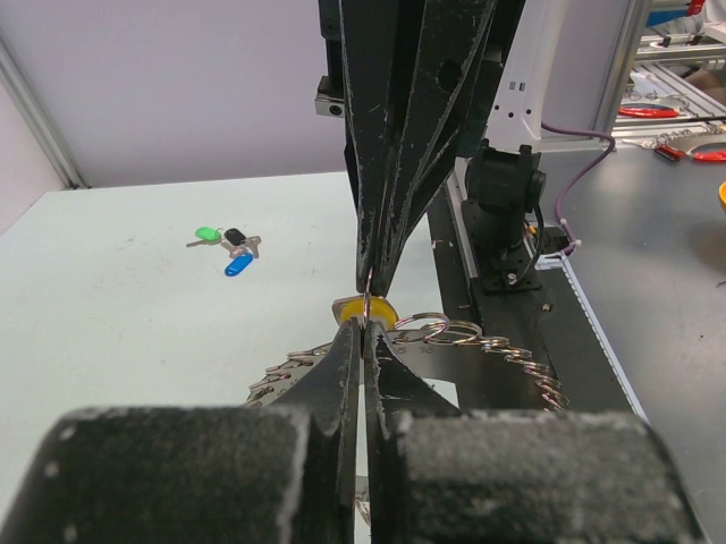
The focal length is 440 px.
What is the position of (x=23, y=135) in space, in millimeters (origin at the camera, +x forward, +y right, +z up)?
(789, -618, 252)

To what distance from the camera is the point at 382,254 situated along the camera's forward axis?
164 millimetres

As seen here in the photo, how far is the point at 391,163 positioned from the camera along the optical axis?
15.7 cm

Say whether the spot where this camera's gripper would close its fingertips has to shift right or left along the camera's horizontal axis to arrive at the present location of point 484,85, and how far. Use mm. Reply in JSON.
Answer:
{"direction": "right", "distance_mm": 49}

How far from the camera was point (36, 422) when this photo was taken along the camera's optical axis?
0.46 m

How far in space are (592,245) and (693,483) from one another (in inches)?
12.53

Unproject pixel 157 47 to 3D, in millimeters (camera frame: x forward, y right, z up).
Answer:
(733, -351, 382)

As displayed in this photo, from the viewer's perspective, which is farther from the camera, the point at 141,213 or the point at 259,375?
the point at 141,213

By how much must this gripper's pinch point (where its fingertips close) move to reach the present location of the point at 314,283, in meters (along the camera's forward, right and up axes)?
(0.433, -0.067, 0.007)

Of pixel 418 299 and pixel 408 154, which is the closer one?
pixel 408 154

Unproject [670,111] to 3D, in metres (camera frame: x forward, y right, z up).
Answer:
(0.871, 0.604, 0.326)

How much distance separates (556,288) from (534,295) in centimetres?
3.0

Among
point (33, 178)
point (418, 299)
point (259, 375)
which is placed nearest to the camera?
point (259, 375)

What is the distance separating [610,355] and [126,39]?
0.85 meters

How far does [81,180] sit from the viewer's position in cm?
89.0

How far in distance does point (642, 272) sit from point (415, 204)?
19.12 inches

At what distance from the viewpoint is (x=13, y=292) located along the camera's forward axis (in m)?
0.61

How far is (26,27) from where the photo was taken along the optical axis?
2.352 feet

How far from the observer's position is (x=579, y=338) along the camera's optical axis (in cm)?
47.9

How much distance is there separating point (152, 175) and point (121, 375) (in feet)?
1.75

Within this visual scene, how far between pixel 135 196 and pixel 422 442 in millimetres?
882

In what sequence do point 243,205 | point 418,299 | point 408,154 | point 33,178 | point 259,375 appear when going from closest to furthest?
point 408,154
point 259,375
point 418,299
point 243,205
point 33,178

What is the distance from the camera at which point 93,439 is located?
33mm

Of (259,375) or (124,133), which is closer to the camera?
(259,375)

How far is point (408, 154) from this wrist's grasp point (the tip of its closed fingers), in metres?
0.06

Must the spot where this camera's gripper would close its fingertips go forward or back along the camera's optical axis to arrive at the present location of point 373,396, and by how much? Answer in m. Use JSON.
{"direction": "back", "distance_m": 0.064}

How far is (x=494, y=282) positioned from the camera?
54.5cm
